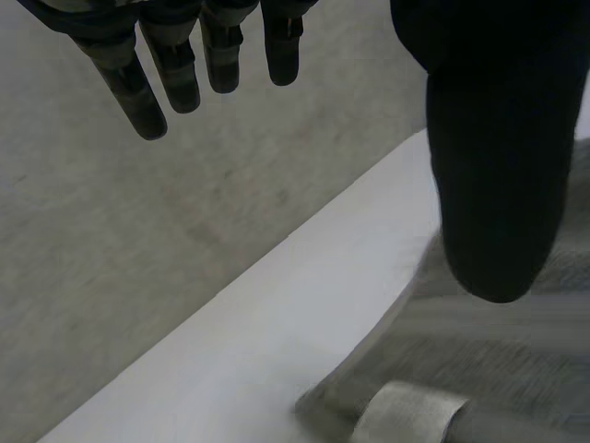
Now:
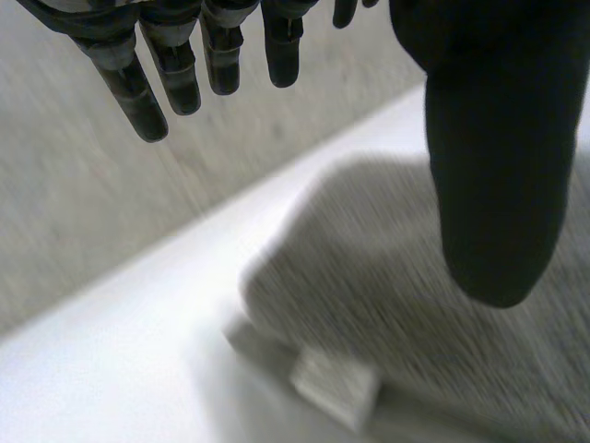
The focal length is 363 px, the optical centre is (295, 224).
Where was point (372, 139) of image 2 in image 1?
[377, 193]
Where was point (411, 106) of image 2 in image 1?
[404, 157]
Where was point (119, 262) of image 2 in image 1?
[139, 349]
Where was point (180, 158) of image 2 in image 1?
[192, 234]
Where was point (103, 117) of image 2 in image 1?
[116, 204]
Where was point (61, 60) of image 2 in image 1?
[74, 155]
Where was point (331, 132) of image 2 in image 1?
[333, 191]
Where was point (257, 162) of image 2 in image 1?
[267, 229]
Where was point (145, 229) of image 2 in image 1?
[163, 311]
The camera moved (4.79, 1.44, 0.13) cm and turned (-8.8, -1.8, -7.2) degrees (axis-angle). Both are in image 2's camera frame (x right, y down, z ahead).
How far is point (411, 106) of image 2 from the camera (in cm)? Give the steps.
Same point in image 1: (404, 157)
Lens distortion: small
Without the rotation = (404, 157) rotated by (8.8, 1.8, 7.2) degrees = (433, 112)
Disparity in x = 433 − 411 = 22 px
Pixels from centre = 433 − 295 = 138 px
Depth = (focal length × move right − pixels from centre × move ahead) ÷ disparity = (363 × 4.79 − 138 × 0.13) ÷ 22 = (1738.77 − 17.94) ÷ 22 = 1720.83 ÷ 22 = 78.2 cm
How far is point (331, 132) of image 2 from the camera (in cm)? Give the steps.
Same point in image 1: (333, 191)
Lens distortion: small
Without the rotation = (333, 191) rotated by (8.8, 1.8, 7.2) degrees = (353, 139)
Disparity in x = 353 − 331 = 22 px
Pixels from centre = 353 − 295 = 58 px
Depth = (focal length × move right − pixels from centre × move ahead) ÷ disparity = (363 × 4.79 − 58 × 0.13) ÷ 22 = (1738.77 − 7.54) ÷ 22 = 1731.23 ÷ 22 = 78.7 cm
